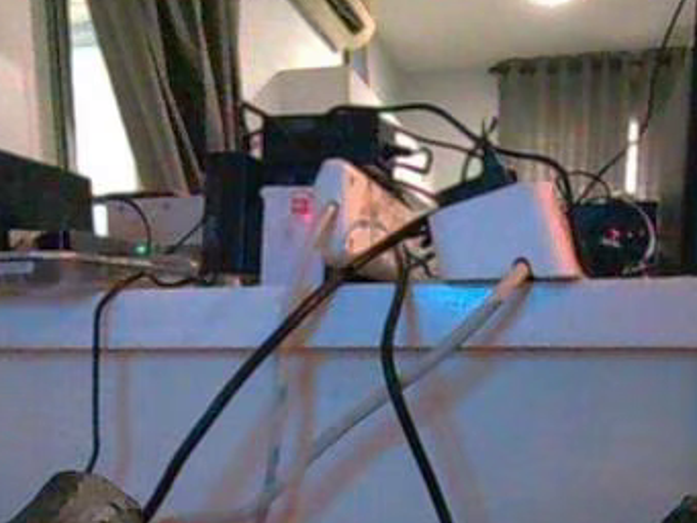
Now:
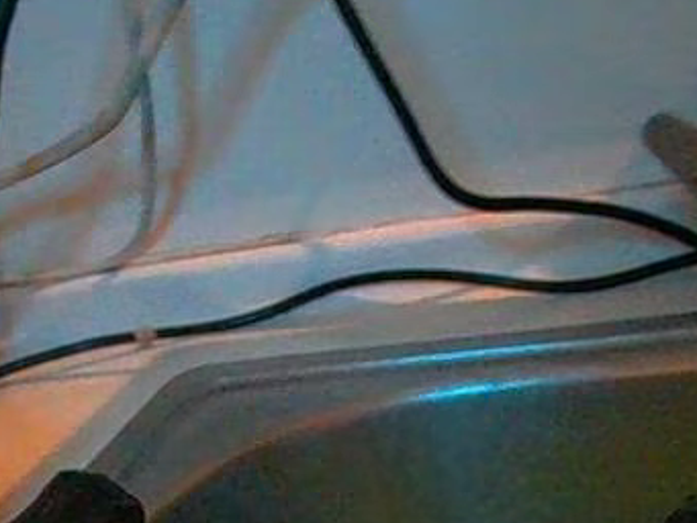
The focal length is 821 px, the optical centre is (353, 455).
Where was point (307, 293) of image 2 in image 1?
out of view
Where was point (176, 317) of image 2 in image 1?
out of view
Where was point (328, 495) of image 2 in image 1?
out of view
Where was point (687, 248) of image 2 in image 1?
out of view
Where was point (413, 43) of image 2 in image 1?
[472, 495]
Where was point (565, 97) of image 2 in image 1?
out of view
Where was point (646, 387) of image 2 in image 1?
out of view
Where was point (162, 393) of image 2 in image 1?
out of view
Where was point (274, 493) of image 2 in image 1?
out of view
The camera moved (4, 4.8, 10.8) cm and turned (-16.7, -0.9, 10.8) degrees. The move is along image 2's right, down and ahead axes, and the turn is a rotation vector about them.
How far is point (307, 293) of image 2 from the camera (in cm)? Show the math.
Match in image 1: out of view, so can't triangulate
Depth by eye ≈ 41.6 cm
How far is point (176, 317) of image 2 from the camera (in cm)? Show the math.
Match in image 1: out of view, so can't triangulate
Depth by eye ≈ 43.5 cm
